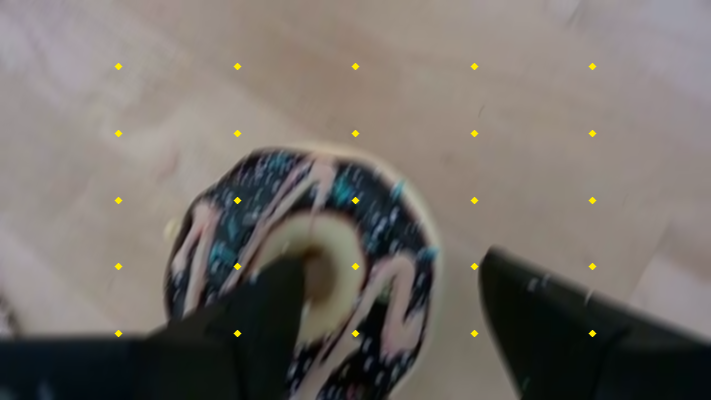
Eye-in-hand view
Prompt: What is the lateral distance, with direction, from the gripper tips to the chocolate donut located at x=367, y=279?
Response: Left 0.3 inches.

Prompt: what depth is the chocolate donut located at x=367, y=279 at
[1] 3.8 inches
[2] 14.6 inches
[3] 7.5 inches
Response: 1

